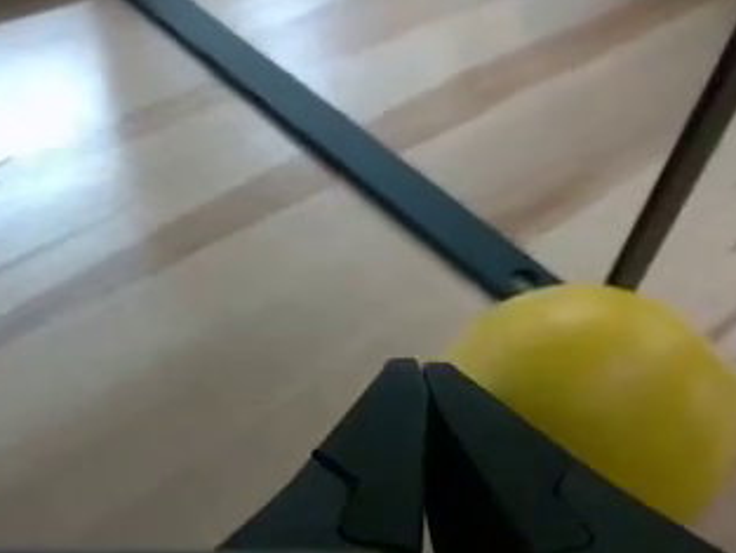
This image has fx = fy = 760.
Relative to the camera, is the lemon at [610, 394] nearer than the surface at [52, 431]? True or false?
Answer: True.
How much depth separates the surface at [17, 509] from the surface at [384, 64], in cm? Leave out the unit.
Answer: 11.0
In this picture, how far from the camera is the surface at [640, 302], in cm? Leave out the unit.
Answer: 12.1
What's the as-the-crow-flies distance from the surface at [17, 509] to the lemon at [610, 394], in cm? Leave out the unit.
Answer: 9.8
